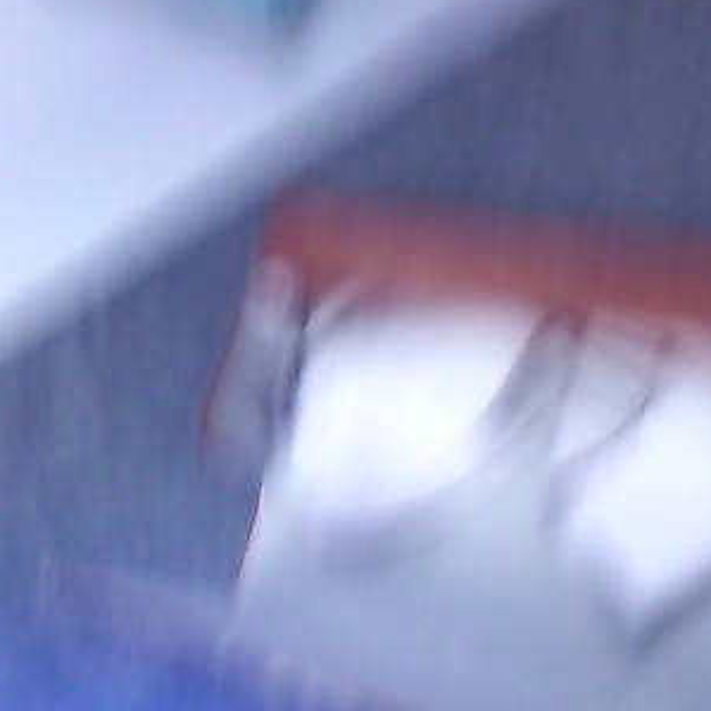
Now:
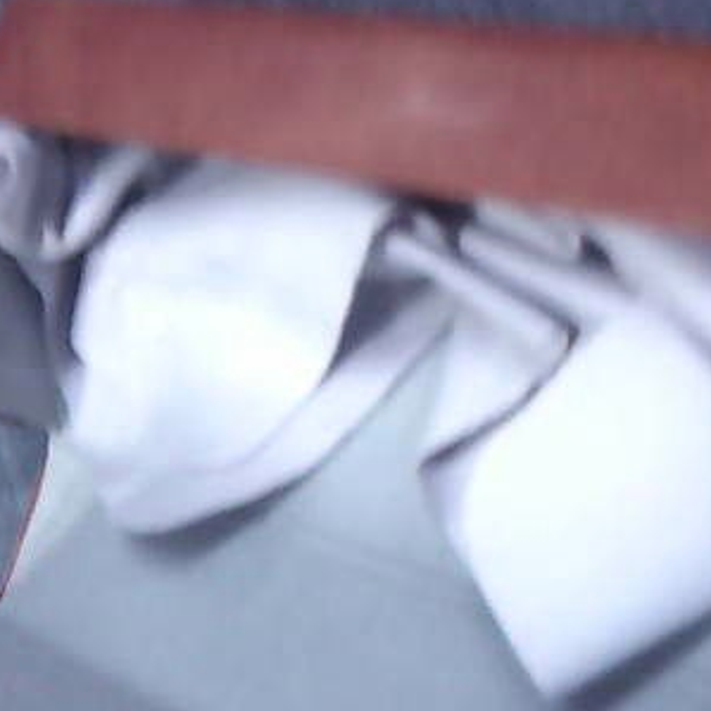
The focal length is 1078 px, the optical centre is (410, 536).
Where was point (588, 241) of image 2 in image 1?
[666, 333]
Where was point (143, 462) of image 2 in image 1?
[343, 482]
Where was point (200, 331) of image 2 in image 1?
[393, 395]
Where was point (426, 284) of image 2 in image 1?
[553, 360]
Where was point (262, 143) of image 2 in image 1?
[458, 279]
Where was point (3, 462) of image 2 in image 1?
[223, 489]
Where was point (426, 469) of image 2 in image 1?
[548, 481]
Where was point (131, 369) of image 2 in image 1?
[338, 421]
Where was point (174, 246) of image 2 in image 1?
[379, 340]
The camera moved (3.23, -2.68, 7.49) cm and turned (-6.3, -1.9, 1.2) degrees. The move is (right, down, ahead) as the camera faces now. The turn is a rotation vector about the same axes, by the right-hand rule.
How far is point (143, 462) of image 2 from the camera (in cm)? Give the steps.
In image 1: (343, 482)
Lens distortion: small
Without the rotation = (343, 482) rotated by (6.3, 1.9, -1.2) degrees = (376, 363)
Parallax in x = 376 - 143 = 233 px
Pixels from centre = 376 - 410 = -34 px
Depth = (focal length * move right - pixels from centre * move ahead) / parallax = (1078 * 3.23 - (-34) * 7.49) / 233 = (3481.94 - (-254.66)) / 233 = 3736.6 / 233 = 16.0 cm
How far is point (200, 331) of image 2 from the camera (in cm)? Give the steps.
In image 1: (393, 395)
Lens distortion: small
Without the rotation = (393, 395) rotated by (6.3, 1.9, -1.2) degrees = (425, 272)
Parallax in x = 425 - 200 = 225 px
Pixels from centre = 425 - 410 = 15 px
Depth = (focal length * move right - pixels from centre * move ahead) / parallax = (1078 * 3.23 - 15 * 7.49) / 225 = (3481.94 - 112.35) / 225 = 3369.59 / 225 = 15.0 cm
